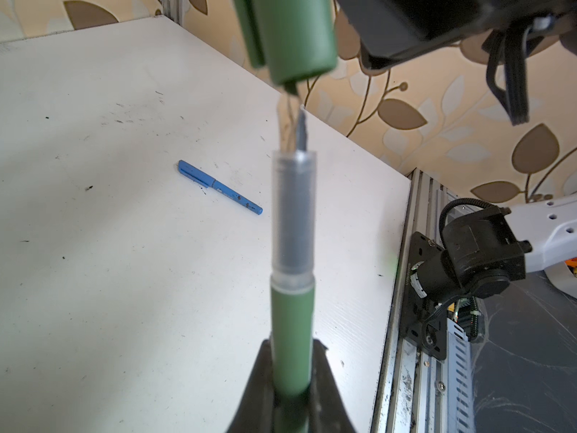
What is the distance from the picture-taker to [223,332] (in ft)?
0.871

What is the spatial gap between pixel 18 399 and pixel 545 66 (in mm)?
787

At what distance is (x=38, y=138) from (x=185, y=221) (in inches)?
8.33

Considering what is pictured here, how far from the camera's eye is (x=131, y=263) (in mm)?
271

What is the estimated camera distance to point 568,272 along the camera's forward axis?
493mm

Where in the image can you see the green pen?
(293, 318)

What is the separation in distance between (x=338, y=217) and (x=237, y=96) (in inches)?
12.62

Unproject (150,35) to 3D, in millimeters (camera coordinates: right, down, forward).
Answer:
(-296, -362, 521)

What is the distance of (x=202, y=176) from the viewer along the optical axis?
1.165ft

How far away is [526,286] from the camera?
484 millimetres

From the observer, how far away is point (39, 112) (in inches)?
13.19

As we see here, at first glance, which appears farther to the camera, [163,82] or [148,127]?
[163,82]

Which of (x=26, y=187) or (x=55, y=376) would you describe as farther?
(x=26, y=187)

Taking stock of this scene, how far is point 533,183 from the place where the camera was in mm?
517

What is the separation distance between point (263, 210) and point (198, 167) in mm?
119

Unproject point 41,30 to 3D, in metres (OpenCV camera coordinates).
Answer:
(-0.438, -0.309, 0.434)

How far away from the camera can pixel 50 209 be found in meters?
0.274

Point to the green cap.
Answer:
(294, 37)

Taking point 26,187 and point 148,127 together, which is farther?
point 148,127

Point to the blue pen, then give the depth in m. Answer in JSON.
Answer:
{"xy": [219, 187], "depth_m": 0.356}
